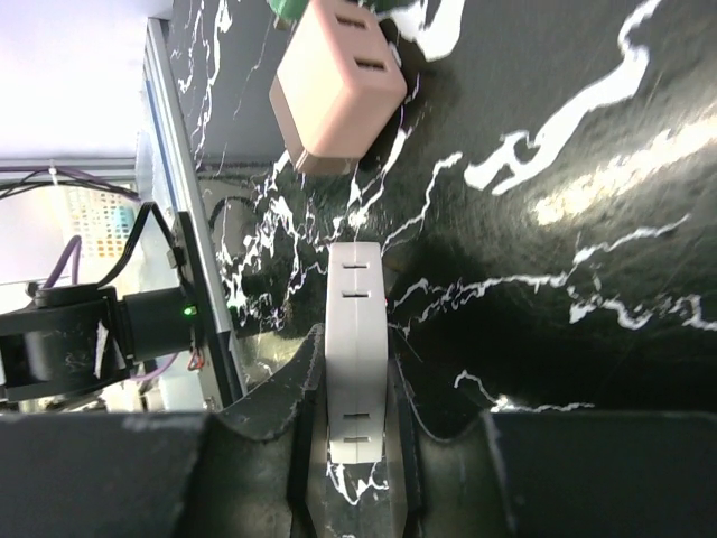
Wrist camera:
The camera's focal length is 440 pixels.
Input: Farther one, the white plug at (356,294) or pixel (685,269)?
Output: The white plug at (356,294)
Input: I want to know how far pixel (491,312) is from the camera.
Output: 0.129 meters
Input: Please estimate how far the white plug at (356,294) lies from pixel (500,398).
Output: 0.053 meters
